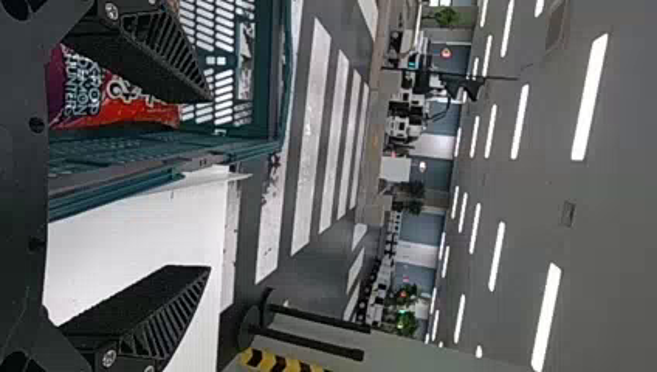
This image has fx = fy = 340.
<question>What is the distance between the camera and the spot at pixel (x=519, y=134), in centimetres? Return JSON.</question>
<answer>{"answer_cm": 569.1}</answer>
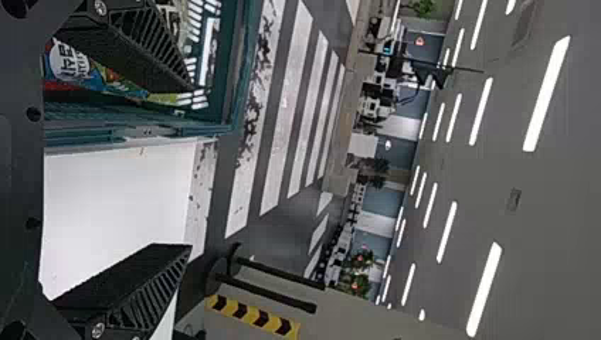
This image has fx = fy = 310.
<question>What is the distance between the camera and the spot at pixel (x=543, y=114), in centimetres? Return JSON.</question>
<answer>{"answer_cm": 334.5}</answer>
